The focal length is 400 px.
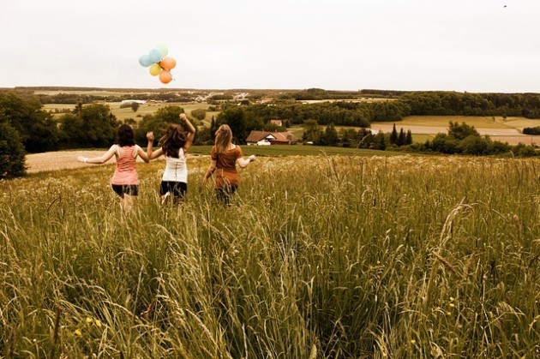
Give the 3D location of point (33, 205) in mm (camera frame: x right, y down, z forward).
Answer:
(-3290, 357, 5523)

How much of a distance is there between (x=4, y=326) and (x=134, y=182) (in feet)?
19.7

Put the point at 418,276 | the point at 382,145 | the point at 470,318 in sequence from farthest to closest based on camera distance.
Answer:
the point at 382,145 → the point at 418,276 → the point at 470,318

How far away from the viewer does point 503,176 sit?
5863mm

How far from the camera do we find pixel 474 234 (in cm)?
326

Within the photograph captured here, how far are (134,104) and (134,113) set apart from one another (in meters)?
17.2

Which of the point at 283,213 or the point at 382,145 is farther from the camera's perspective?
the point at 382,145

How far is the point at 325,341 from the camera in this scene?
2367 millimetres

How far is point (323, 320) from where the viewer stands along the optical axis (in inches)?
96.3

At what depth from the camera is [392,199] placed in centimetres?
393

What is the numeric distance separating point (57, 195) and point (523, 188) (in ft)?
20.8

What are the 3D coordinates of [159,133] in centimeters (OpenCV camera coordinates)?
(-1939, -809, 6950)

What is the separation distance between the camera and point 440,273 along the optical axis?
2.58 meters

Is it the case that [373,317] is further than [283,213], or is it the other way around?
[283,213]

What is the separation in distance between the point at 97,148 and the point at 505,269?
3269 inches

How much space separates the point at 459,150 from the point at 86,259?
72.3 meters

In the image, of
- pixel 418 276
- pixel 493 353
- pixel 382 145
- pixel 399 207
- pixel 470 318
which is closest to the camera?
pixel 493 353

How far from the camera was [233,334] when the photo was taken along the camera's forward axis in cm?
205

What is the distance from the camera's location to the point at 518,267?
2.72 m

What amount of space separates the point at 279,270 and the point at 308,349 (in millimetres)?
632

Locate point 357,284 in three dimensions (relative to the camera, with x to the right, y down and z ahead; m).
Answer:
(0.55, 0.67, 2.51)

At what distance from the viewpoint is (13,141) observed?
1807 inches
